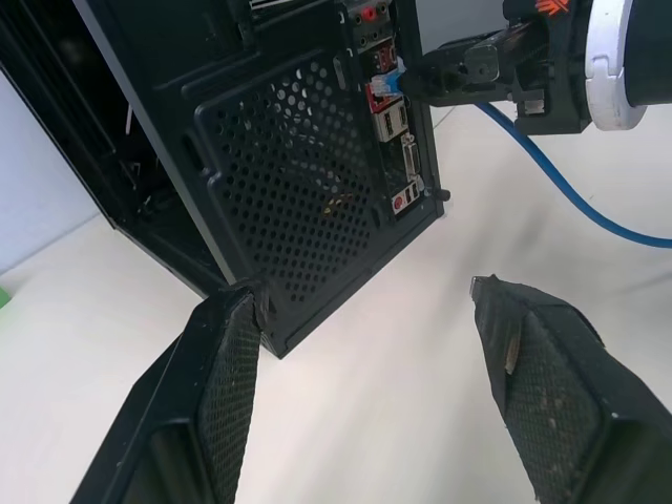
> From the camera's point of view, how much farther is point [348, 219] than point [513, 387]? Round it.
Approximately 8 inches
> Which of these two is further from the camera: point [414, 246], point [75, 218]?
Point [75, 218]
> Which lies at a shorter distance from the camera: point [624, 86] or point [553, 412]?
Point [553, 412]
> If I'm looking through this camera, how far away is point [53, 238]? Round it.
Approximately 20 inches
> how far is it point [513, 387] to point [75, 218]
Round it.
Approximately 22 inches
